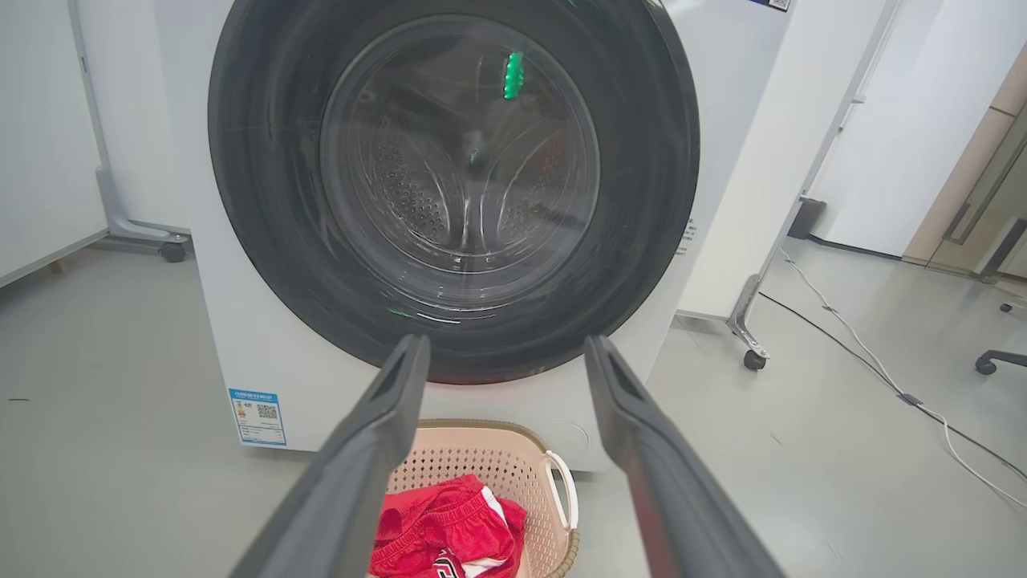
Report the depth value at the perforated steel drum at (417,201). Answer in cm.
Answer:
approximately 45.7cm
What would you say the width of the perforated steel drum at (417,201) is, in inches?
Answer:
approximately 11.2in
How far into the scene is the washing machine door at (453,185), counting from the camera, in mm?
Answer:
approximately 448mm
